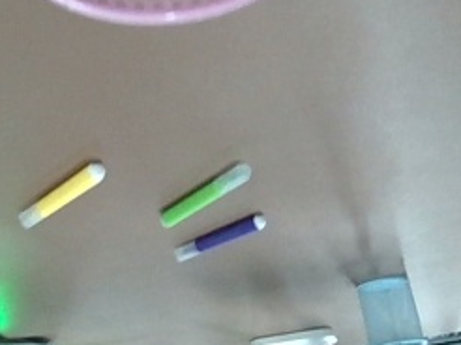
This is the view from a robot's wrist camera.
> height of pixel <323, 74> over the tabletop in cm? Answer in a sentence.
Relative to the tabletop, the height of pixel <323, 74> is 0.0 centimeters.
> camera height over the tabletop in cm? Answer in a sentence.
The lens's height over the tabletop is 22.8 centimeters.
